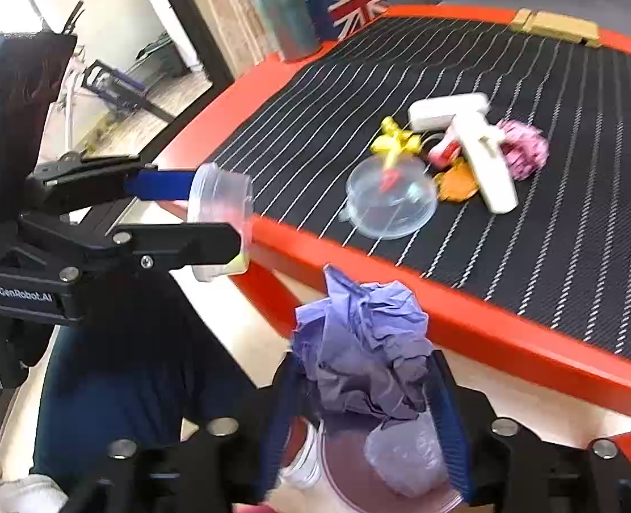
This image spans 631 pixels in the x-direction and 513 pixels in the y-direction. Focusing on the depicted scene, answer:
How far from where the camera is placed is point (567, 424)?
447mm

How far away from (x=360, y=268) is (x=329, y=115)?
0.188m

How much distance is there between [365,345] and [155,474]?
0.072 m

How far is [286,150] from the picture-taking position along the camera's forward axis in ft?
1.039

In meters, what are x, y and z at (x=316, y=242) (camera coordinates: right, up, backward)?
(0.001, 0.010, -0.238)

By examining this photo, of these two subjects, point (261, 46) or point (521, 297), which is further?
point (261, 46)

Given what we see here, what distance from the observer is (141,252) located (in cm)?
11.9

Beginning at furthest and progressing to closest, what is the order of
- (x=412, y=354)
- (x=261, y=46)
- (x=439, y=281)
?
(x=261, y=46) → (x=439, y=281) → (x=412, y=354)

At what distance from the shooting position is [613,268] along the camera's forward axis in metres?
0.149

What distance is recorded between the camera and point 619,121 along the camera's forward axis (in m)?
0.202

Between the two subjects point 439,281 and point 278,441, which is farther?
point 439,281

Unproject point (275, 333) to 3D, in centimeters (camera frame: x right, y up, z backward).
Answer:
(-9.4, -17.6, -78.8)

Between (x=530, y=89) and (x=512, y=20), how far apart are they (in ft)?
0.674

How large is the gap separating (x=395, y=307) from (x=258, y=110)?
13.90 inches

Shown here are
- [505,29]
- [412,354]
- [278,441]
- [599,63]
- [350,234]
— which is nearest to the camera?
[278,441]

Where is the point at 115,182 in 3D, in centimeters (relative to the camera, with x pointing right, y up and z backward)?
(-11.5, 4.3, -17.3)

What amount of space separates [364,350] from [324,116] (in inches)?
11.16

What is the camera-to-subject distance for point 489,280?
17.6cm

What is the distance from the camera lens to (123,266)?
0.115 m

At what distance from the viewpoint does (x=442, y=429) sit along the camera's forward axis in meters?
0.084

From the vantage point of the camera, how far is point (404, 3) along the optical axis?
587mm

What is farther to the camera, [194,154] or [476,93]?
[194,154]

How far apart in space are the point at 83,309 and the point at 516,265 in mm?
207
